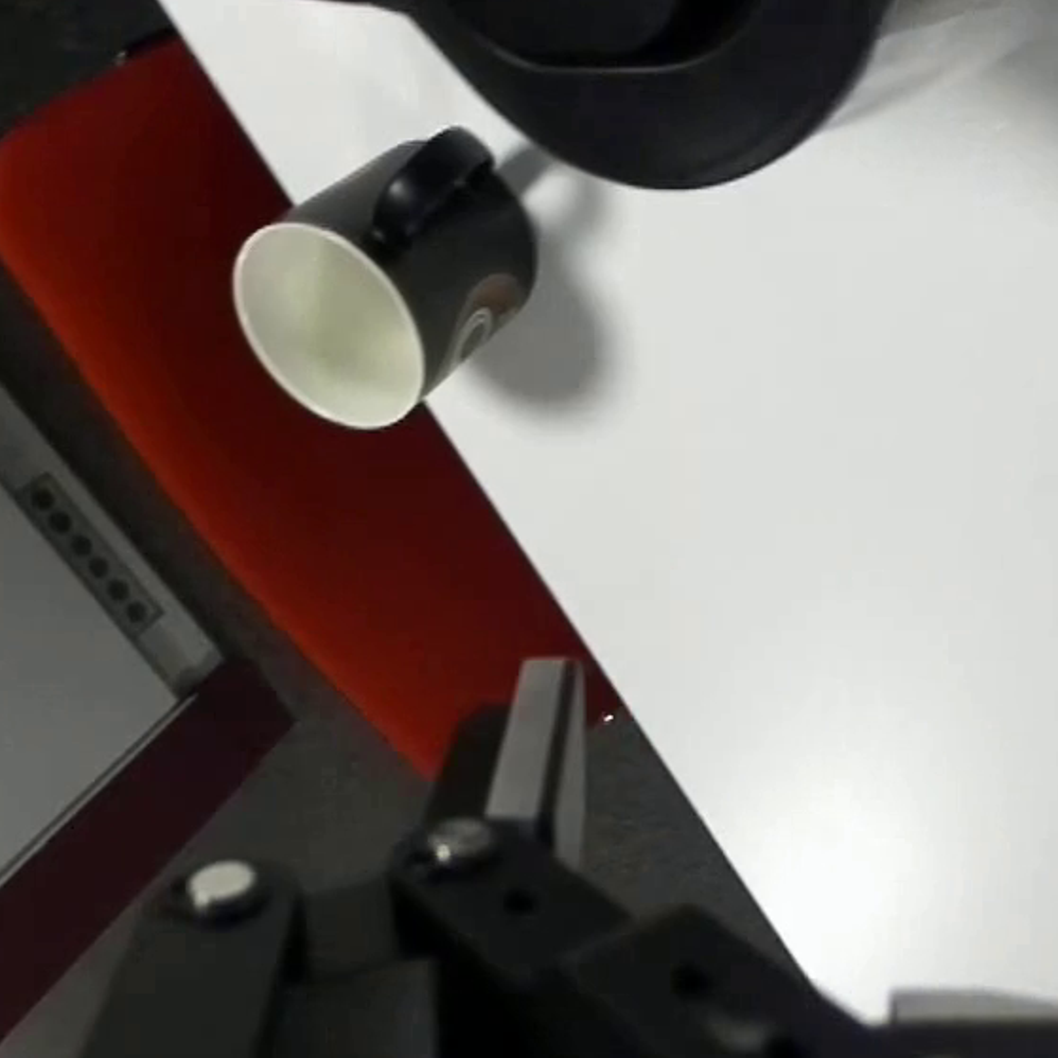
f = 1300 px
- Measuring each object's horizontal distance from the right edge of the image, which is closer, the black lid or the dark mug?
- The black lid
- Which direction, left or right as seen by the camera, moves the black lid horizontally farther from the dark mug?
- Right
